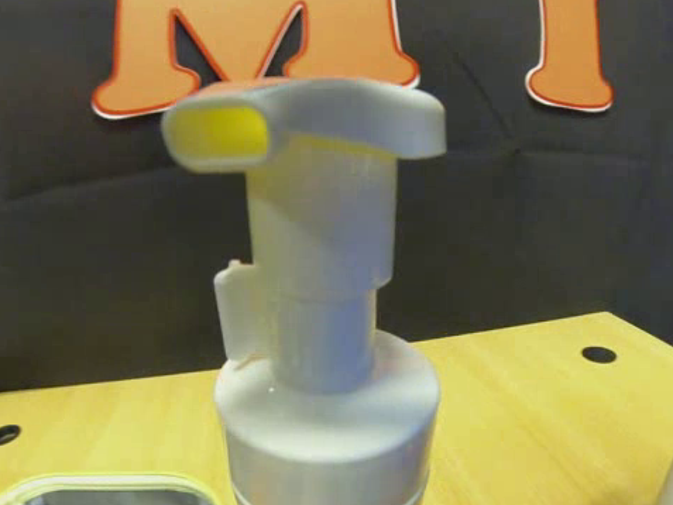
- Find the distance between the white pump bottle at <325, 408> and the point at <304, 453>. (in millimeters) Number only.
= 11
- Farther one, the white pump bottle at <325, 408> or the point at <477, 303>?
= point at <477, 303>
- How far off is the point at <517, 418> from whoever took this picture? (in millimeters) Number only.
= 451
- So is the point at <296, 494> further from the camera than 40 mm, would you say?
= Yes.
